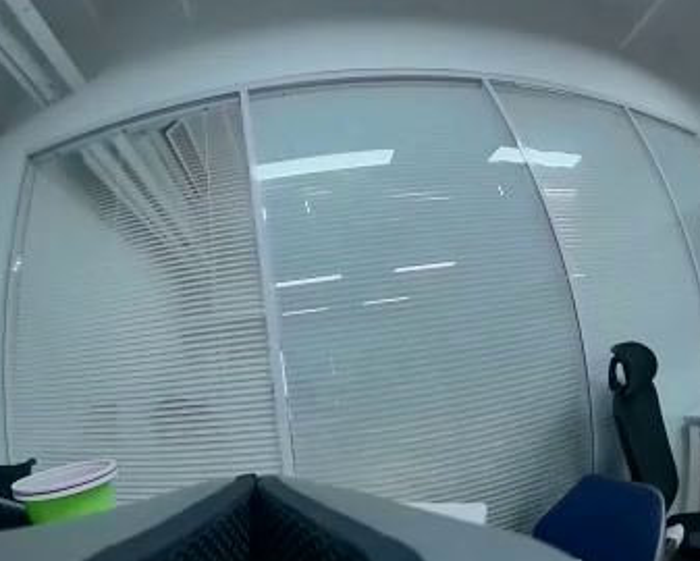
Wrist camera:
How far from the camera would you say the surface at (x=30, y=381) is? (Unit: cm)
74.8 centimeters.

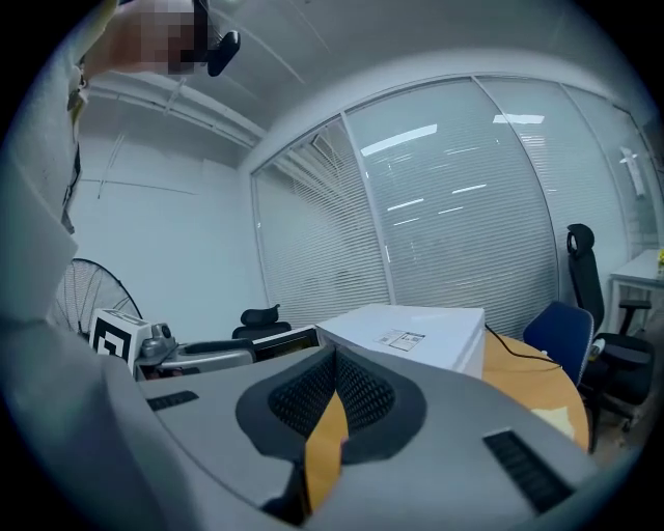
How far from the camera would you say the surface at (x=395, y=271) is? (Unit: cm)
93.0 centimeters.

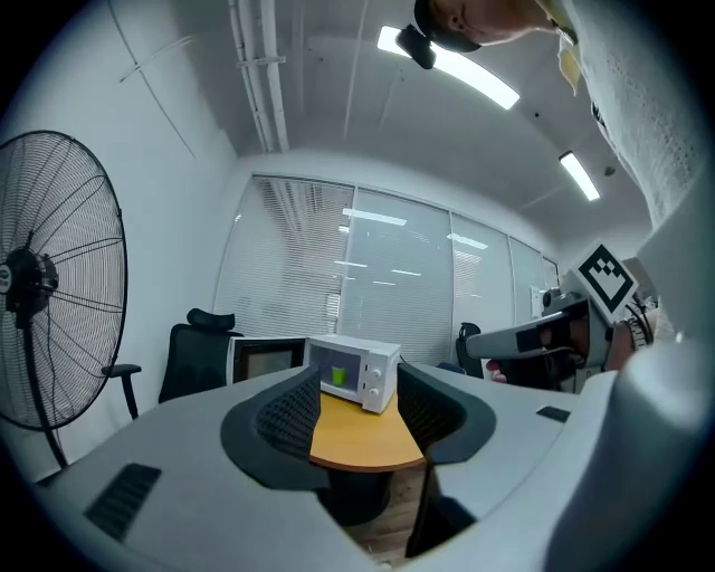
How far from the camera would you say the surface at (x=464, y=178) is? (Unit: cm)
203.2 centimeters.

